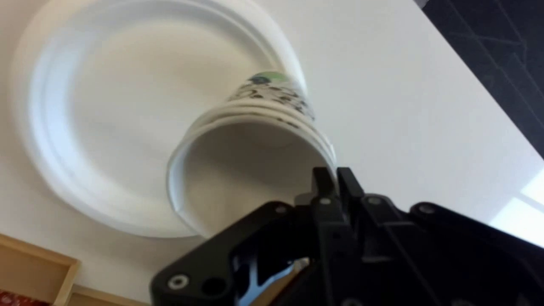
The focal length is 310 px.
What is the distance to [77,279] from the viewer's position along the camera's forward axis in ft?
1.028

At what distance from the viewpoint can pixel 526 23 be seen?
49.19 inches

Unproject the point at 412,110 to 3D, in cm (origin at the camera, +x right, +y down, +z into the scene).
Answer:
(14.4, -4.6, 32.6)

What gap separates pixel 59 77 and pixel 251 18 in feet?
0.505

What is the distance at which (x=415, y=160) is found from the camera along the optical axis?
1.164 feet

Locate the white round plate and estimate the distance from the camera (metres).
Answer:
[140, 84], 0.253 metres

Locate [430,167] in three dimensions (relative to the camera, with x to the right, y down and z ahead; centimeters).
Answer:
(18.3, 1.5, 36.4)

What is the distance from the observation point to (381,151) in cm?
33.9

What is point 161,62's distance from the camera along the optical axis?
9.83 inches

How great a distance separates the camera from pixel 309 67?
11.06 inches

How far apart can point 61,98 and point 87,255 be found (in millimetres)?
157

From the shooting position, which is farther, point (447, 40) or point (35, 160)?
point (447, 40)

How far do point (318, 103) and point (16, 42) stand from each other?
0.240 m

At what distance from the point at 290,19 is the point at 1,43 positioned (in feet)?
0.696

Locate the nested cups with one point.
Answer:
(272, 96)

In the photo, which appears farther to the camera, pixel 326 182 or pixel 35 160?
pixel 35 160

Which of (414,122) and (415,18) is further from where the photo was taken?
(414,122)

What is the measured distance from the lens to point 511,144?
37.8 cm

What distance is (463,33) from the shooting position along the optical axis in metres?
1.212
